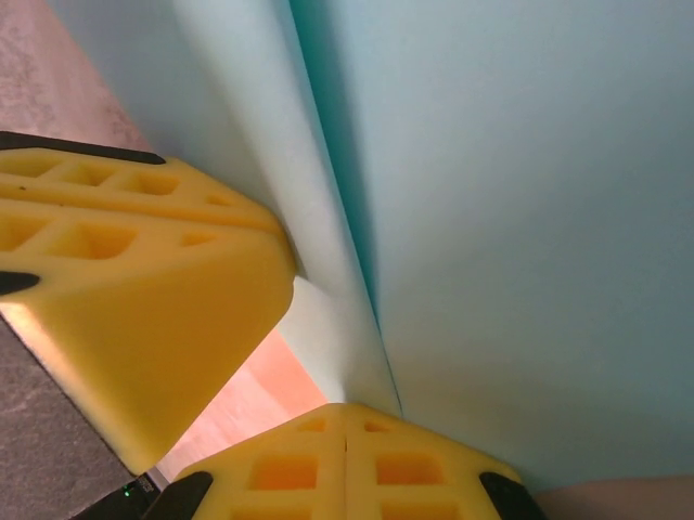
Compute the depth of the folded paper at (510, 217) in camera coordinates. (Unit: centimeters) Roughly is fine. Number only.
5
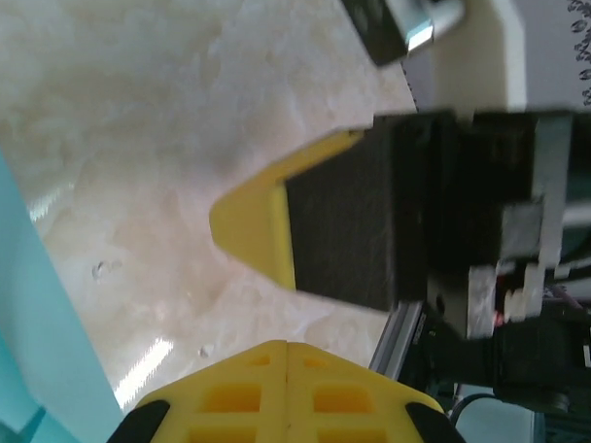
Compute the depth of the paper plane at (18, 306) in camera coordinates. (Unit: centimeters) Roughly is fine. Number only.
14
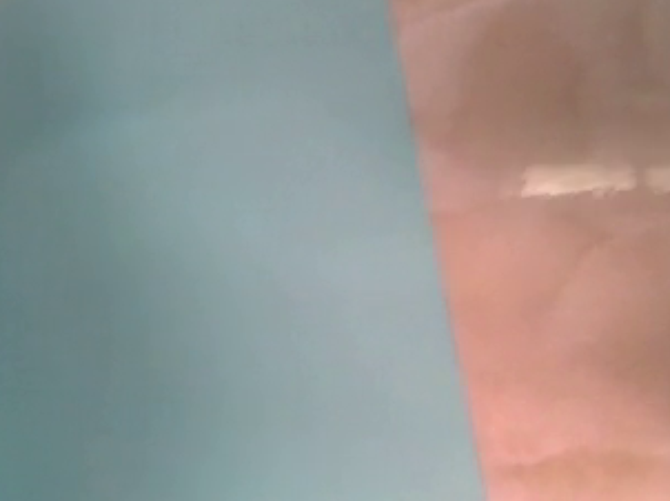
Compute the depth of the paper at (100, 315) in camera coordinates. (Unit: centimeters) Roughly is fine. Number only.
19
